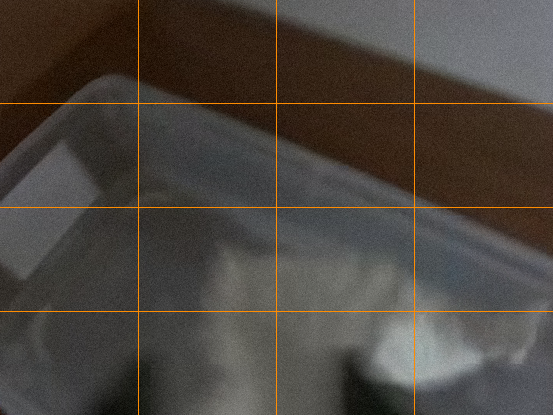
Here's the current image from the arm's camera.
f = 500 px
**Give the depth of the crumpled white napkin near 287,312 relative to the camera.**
It's about 347 mm away.

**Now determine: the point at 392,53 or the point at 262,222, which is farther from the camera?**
The point at 392,53, by depth.

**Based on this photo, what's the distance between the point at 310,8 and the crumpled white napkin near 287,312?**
Estimated: 296 mm.

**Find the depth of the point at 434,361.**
About 322 mm.

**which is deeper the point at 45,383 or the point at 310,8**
The farther one is the point at 310,8.

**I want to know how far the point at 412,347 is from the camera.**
It's about 328 mm away.

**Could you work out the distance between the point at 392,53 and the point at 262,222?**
Around 213 mm.

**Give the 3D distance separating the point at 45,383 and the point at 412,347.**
Close to 244 mm.

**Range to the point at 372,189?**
The camera is 294 mm from the point at 372,189.

